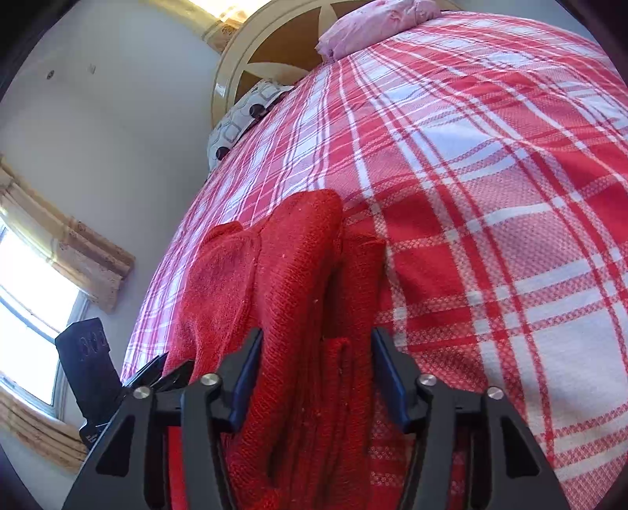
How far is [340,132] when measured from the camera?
268 millimetres

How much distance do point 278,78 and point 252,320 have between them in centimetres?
158.5

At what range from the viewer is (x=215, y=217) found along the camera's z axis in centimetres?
44.6

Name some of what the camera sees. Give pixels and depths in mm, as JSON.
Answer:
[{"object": "garment", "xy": [290, 297], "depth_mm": 105}]

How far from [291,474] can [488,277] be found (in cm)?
12.5

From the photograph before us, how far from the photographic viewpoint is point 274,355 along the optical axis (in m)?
0.095

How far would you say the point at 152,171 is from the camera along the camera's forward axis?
156.1 centimetres

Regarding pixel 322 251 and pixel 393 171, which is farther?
pixel 393 171

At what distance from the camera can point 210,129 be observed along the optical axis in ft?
4.752

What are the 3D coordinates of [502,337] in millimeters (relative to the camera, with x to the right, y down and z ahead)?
(75, 27, 75)

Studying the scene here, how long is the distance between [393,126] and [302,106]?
46.0 cm

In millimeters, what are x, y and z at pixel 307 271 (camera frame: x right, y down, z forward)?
(-5, 0, 111)

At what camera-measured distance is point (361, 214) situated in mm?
166

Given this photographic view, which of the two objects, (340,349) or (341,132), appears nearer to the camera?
(340,349)

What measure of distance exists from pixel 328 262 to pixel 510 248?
3.64 inches

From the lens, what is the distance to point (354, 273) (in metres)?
0.127

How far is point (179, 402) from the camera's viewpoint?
0.218 feet

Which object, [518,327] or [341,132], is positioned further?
[341,132]
